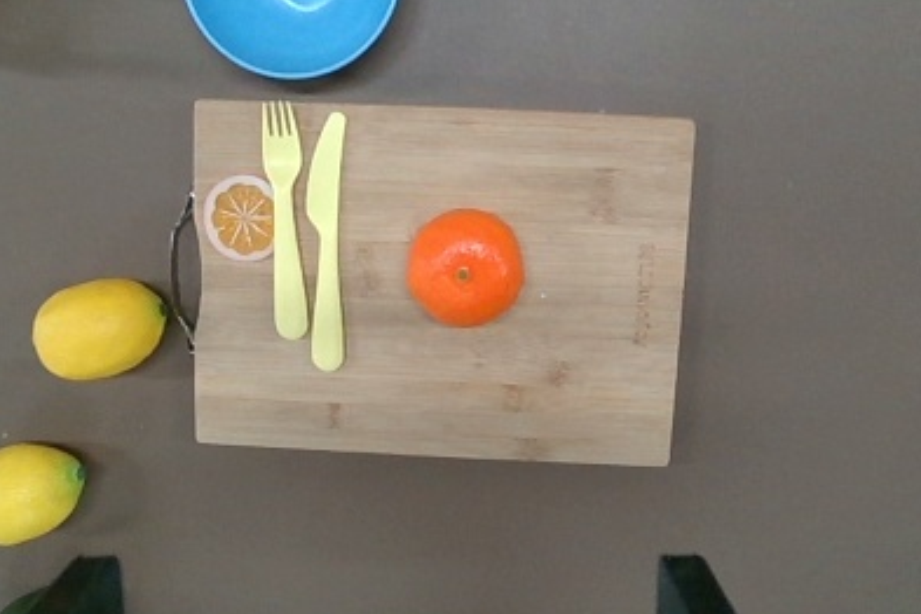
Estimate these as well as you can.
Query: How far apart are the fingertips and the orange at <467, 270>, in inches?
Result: 15.3in
